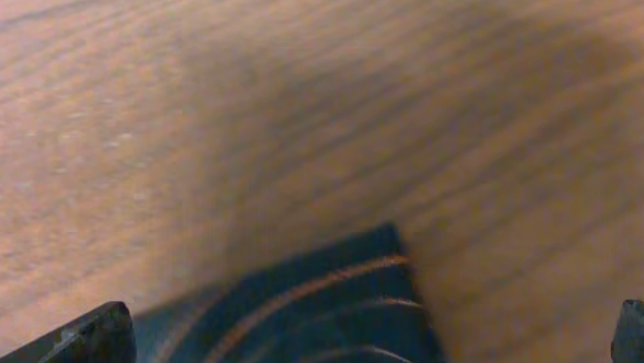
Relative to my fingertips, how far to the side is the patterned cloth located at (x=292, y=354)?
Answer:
0.020 m left.
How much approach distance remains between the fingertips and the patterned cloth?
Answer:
0.021 m in the pointing direction.
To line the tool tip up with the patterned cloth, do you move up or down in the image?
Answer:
The answer is down.
